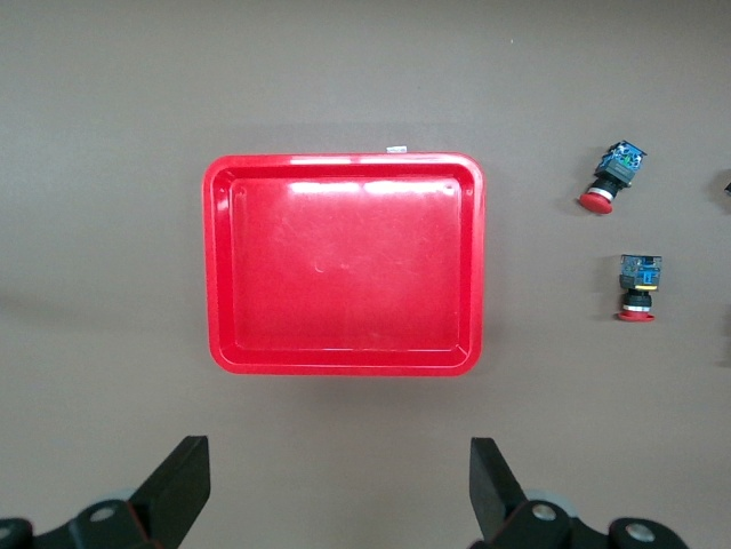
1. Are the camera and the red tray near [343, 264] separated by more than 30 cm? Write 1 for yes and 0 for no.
1
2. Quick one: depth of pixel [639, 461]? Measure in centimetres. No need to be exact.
around 59 cm
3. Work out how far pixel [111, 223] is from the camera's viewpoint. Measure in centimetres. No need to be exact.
around 58 cm
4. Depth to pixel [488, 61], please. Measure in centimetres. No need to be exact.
around 53 cm
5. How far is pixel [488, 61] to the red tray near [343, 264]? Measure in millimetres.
around 303 mm
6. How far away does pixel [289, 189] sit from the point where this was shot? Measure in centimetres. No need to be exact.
around 55 cm
